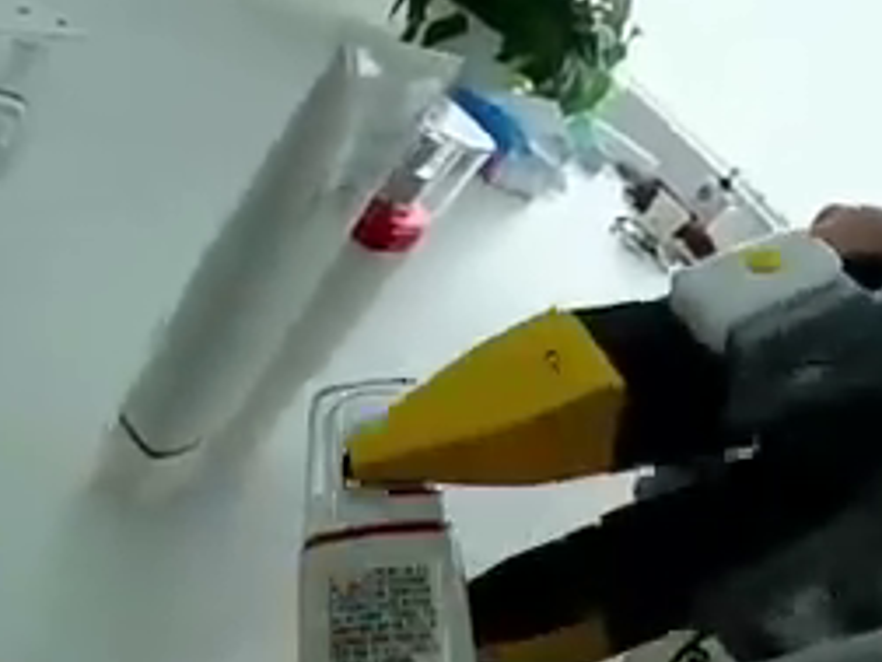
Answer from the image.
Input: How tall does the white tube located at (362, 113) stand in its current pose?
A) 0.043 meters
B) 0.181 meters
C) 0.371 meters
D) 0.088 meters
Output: B)
